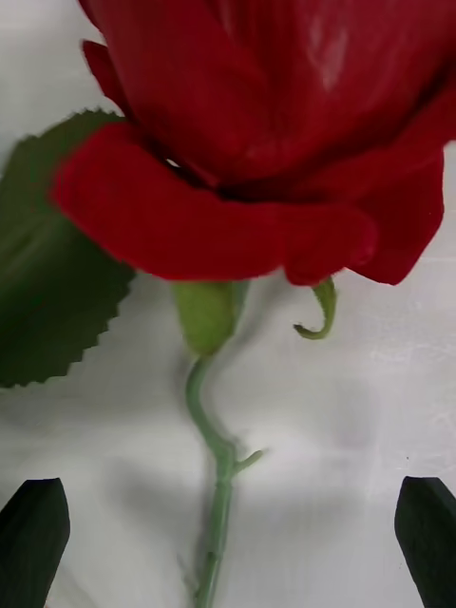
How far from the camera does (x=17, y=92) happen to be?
0.325ft

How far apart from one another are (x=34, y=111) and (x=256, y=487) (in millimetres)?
131

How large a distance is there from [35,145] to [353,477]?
0.451 feet

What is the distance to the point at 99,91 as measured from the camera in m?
0.098

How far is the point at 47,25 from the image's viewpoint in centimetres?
9.5

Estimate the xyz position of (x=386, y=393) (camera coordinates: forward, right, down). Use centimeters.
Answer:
(11.2, 4.9, 2.7)

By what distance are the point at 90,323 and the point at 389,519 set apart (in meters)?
0.116

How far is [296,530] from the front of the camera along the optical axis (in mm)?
126

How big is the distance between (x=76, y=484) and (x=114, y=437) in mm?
24

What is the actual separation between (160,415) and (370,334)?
6.9 cm

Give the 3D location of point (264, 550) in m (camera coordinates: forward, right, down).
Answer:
(0.128, 0.014, 0.085)

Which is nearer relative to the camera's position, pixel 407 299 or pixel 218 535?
pixel 407 299

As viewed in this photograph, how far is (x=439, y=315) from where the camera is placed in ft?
0.347

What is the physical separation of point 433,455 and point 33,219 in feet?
0.458

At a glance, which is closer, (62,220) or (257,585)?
(62,220)

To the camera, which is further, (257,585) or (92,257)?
(257,585)

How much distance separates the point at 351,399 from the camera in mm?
113

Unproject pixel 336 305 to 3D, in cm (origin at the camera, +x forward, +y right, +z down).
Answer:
(10.7, 3.3, 0.0)

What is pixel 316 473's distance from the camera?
0.394ft

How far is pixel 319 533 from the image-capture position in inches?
4.94

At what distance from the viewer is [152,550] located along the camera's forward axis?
132 millimetres
